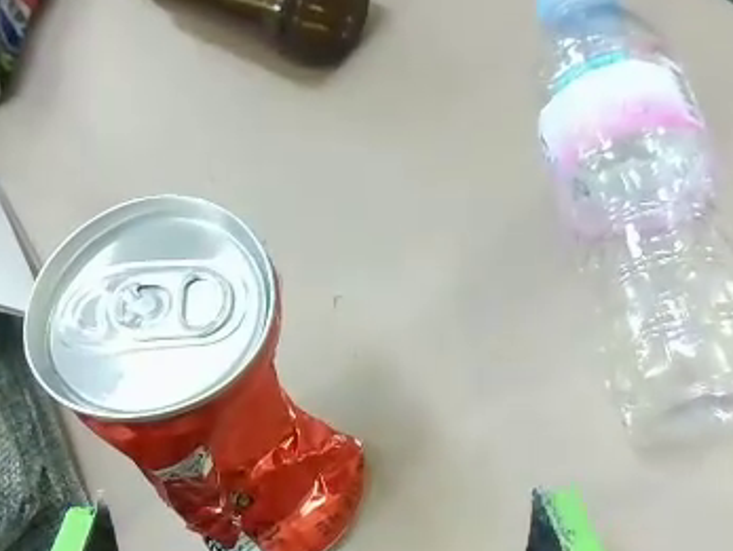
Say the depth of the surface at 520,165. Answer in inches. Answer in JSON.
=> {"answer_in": 10.9}
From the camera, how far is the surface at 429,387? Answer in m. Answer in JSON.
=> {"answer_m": 0.248}
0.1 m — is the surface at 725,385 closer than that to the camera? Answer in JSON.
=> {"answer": false}
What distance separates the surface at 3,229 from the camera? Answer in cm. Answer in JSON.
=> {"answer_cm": 33.4}
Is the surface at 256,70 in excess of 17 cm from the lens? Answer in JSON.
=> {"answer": true}
